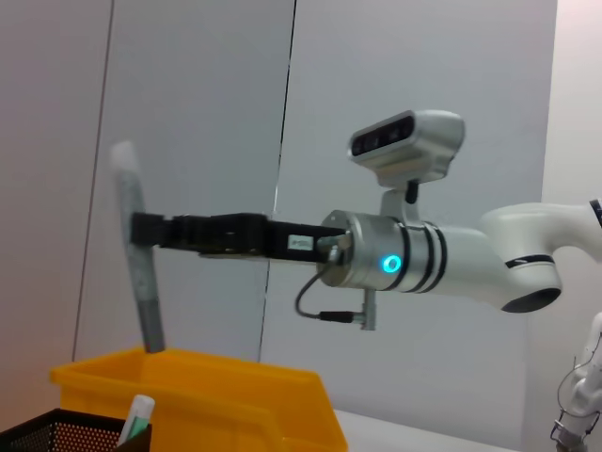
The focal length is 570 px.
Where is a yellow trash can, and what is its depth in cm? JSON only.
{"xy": [220, 404], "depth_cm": 41.1}
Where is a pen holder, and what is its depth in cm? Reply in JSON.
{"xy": [61, 430], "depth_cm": 39.0}
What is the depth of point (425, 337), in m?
0.86
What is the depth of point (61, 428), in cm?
39.0
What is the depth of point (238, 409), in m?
0.41
